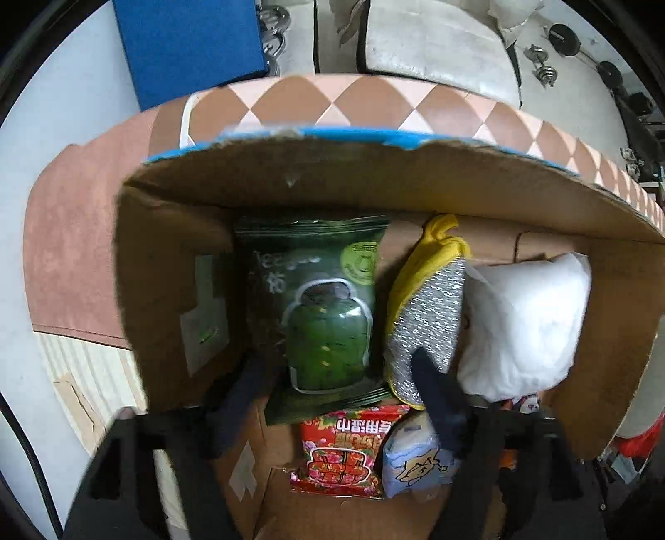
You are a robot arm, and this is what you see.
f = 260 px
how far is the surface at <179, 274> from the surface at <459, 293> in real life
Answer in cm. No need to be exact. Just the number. 14
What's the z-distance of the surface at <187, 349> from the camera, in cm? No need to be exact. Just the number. 9
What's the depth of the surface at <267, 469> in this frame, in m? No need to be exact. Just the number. 0.18
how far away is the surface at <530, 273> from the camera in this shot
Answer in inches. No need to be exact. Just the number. 5
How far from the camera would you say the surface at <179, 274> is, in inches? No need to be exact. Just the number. 3
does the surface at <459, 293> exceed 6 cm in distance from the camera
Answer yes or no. yes
